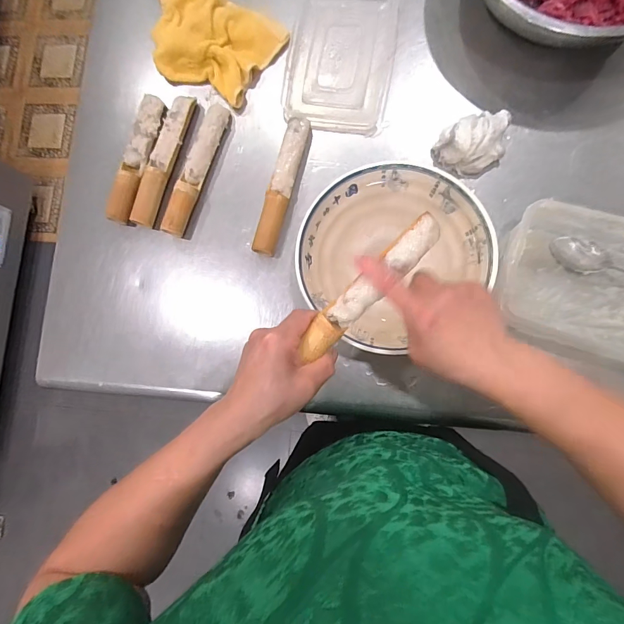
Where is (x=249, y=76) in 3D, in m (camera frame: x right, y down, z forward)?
(-0.092, -0.347, 0.561)

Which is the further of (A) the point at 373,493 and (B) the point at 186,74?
(B) the point at 186,74

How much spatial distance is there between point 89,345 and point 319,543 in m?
0.478

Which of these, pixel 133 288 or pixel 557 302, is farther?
pixel 133 288

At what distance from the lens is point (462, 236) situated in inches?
17.74

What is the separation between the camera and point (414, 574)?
0.209m

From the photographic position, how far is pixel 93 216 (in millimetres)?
575

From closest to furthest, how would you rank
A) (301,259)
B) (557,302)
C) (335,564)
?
(335,564), (301,259), (557,302)

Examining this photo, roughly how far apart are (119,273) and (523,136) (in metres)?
0.600

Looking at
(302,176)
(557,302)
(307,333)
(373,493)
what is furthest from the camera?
(302,176)

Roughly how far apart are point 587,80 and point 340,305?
507 millimetres

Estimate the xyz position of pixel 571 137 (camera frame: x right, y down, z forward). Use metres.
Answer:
(0.350, -0.236, 0.514)

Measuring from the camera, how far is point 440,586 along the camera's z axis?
20.0 cm

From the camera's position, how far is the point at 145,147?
1.828 feet

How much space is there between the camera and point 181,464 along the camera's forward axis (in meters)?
0.325

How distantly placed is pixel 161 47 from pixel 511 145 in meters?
0.518

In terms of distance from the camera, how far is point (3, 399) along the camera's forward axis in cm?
142.4

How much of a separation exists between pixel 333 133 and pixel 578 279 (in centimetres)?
38.2

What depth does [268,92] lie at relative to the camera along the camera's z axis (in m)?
0.568

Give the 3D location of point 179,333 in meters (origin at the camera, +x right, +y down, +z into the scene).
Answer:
(-0.188, 0.030, 0.539)

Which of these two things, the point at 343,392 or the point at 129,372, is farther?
the point at 129,372

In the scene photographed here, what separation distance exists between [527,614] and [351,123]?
1.866ft

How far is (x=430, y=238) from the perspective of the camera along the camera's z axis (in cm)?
33.6
